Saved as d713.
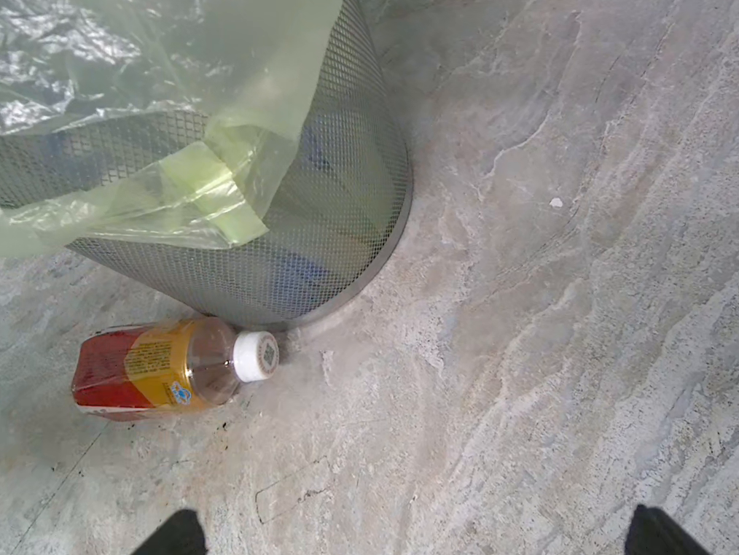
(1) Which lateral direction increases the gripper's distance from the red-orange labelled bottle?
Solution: right
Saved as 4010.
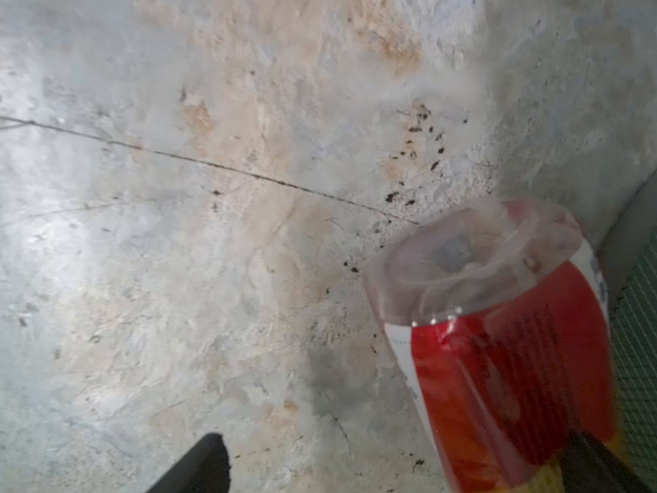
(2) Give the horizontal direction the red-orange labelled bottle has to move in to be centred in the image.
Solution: left
